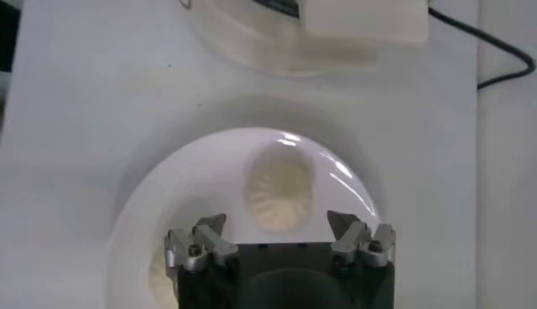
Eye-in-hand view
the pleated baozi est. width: 77 mm
